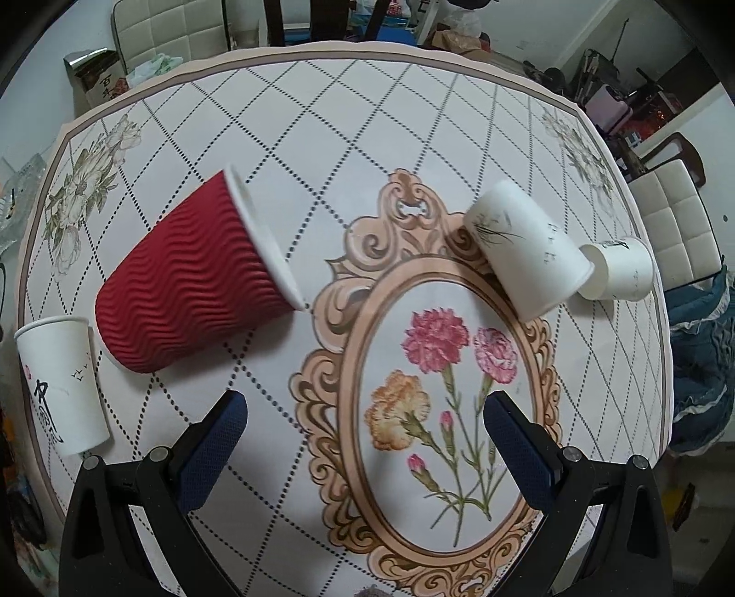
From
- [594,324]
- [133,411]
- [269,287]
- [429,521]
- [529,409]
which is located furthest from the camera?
[594,324]

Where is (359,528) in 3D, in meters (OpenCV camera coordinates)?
(-0.004, 0.153, 0.157)

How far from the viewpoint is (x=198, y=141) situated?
0.18 m

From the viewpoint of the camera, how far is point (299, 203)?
0.19m

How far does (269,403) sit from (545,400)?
0.22 meters

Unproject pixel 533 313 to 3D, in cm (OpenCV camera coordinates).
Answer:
(11.1, 0.1, 16.5)

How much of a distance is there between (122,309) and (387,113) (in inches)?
10.32

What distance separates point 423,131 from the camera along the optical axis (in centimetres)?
22.2

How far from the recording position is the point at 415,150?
0.707ft

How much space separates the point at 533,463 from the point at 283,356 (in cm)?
14.8

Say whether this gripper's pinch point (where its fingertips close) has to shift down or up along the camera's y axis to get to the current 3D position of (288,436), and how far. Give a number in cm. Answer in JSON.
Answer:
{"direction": "down", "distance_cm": 4.2}

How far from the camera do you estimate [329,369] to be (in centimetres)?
17.5

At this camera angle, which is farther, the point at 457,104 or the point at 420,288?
the point at 457,104

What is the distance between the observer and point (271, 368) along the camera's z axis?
168mm

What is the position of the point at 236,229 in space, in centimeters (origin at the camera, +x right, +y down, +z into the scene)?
(-4.9, -3.1, 9.7)

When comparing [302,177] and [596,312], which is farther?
[596,312]

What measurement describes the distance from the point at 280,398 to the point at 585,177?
0.44m

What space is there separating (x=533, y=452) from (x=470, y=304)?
140mm

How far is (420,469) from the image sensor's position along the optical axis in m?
0.17

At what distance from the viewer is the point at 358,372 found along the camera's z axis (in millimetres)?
177

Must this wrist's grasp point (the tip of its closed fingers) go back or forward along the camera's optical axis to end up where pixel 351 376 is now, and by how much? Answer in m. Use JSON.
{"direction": "forward", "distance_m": 0.046}

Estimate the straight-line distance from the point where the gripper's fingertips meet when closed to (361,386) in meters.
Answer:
0.05

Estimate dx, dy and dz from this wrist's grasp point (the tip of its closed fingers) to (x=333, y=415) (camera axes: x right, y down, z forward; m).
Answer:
(-0.021, 0.028, 0.040)

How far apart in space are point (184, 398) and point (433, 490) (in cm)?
18.4

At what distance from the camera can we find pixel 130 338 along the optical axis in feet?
0.33

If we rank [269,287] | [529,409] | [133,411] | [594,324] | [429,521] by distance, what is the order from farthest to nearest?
[594,324] → [529,409] → [429,521] → [133,411] → [269,287]

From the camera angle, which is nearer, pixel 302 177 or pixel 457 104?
pixel 302 177
